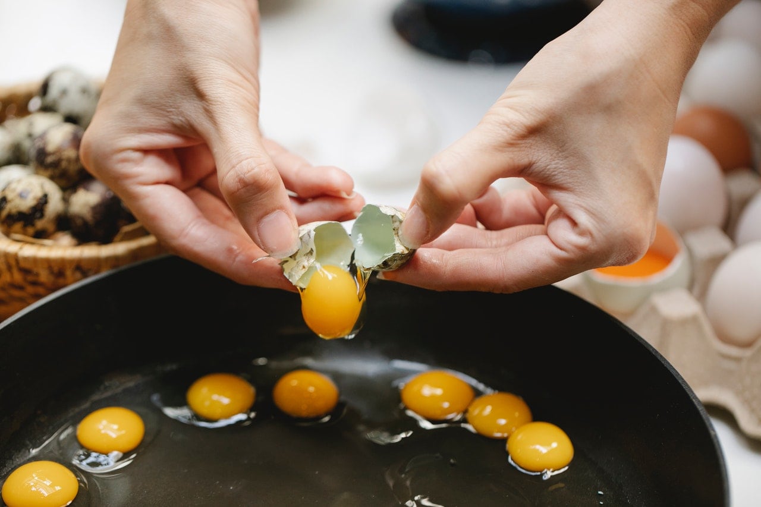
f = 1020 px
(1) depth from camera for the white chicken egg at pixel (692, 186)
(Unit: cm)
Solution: 46.7 cm from the camera.
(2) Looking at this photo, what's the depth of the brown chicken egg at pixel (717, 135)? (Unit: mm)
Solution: Roughly 503 mm from the viewpoint.
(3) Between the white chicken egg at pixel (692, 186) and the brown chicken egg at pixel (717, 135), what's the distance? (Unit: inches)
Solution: Straight line: 2.0 in.
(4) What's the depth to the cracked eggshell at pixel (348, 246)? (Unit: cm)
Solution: Roughly 36.7 cm from the viewpoint.
